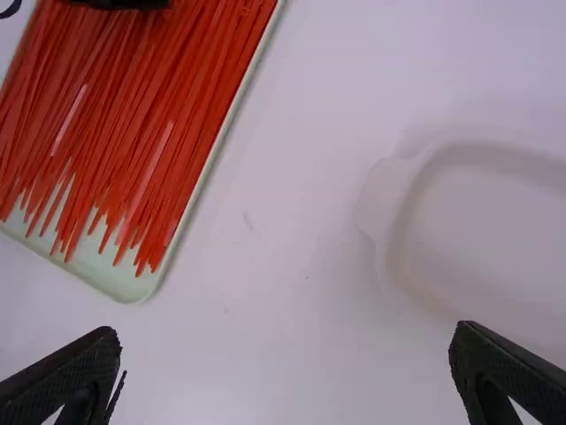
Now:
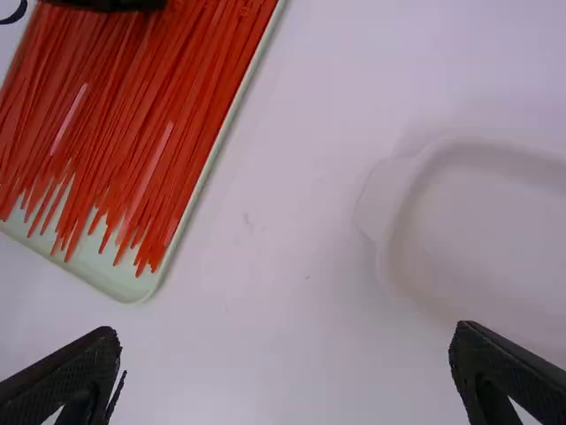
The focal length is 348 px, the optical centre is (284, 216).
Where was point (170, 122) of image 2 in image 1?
[170, 121]
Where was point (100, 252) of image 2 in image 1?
[100, 253]
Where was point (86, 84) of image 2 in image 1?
[86, 84]
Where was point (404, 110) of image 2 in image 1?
[405, 109]
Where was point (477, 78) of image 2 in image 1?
[478, 77]
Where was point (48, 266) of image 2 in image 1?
[47, 267]
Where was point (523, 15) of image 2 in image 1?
[525, 14]
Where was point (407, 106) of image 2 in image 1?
[408, 106]
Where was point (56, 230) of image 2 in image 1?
[55, 230]
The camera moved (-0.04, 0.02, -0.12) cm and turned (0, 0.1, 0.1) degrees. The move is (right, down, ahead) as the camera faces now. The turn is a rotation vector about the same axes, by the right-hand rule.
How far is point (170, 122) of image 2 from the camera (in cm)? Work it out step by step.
Same point in image 1: (170, 121)
Lens distortion: small
Corrected for the turn = (170, 121) rotated by (0, -0.1, -0.1) degrees = (169, 121)
Parallax in x = 169 - 170 = -1 px, too small to triangulate
Depth: about 32.7 cm
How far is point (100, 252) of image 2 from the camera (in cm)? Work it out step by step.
Same point in image 1: (100, 253)
Lens distortion: small
Corrected for the turn = (100, 253) rotated by (0, -0.1, -0.1) degrees = (99, 253)
Parallax in x = 99 - 100 = -1 px, too small to triangulate
Depth: about 33.9 cm
